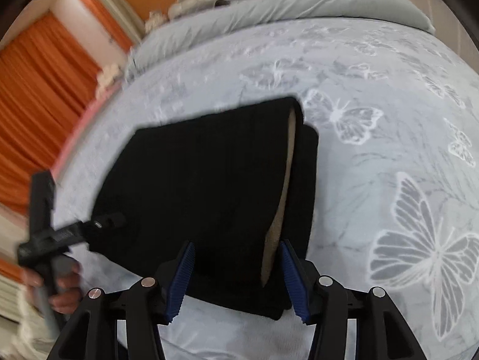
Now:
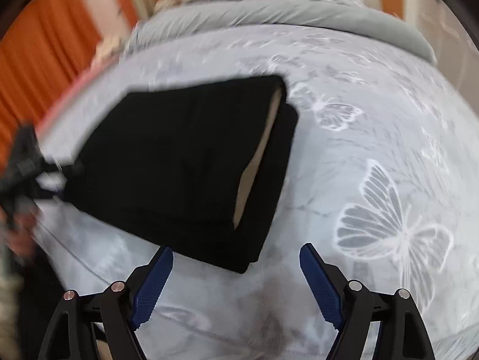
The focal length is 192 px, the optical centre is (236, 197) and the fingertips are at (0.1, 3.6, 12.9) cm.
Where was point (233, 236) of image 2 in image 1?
[264, 288]
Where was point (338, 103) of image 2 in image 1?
[355, 107]
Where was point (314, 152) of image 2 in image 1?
[340, 176]
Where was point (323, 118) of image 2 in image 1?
[344, 130]
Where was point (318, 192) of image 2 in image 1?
[349, 224]
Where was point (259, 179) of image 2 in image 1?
[287, 225]
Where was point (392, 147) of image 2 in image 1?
[419, 151]
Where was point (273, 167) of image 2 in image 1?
[300, 203]
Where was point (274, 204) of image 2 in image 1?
[305, 246]
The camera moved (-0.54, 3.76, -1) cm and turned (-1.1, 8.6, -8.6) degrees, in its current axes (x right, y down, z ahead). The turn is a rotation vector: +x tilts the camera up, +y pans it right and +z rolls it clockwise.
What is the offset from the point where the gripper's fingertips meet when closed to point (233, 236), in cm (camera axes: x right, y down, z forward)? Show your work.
Match in image 1: (264, 288)
Lens distortion: too large to triangulate
Estimated depth ≈ 13.5 cm
Right of the camera = (x − centre x) × depth ÷ focal length = (233 − 236) × 13.5 ÷ 192 = -0.2 cm
Down from the camera = (y − centre y) × depth ÷ focal length = (236 − 197) × 13.5 ÷ 192 = 2.7 cm
Offset = (right, down, depth) − fingertips = (-0.2, 2.7, 13.5) − (0.1, 3.6, 12.9) = (-0.3, -0.9, 0.6) cm
Between the fingers? maybe
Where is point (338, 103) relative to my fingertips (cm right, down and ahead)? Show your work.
Match in image 1: (355, 107)
Lens distortion: too large to triangulate
Estimated depth ≈ 22.4 cm
Right of the camera ≈ 14.8 cm
Down from the camera ≈ -13.8 cm
Offset = (right, down, depth) − fingertips = (14.8, -13.8, 22.4) − (0.1, 3.6, 12.9) = (14.7, -17.4, 9.5) cm
Between the fingers? no
